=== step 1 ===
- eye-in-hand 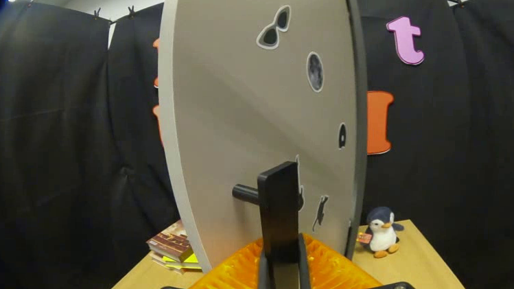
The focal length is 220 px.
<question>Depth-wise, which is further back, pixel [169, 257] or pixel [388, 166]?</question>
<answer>pixel [388, 166]</answer>
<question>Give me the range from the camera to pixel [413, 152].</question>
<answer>around 31.9 in</answer>
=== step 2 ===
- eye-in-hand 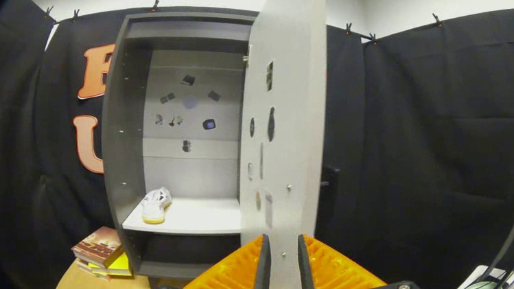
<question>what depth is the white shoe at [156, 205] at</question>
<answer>around 22.6 in</answer>
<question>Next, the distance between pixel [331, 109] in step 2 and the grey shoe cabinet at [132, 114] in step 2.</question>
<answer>around 35.9 in</answer>
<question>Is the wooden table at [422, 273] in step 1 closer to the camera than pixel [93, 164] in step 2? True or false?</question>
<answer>true</answer>
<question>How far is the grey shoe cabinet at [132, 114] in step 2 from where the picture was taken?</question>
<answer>around 24.4 in</answer>
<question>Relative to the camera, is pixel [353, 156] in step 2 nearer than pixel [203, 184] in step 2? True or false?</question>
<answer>false</answer>
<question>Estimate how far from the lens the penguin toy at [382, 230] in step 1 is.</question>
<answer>around 27.5 in</answer>
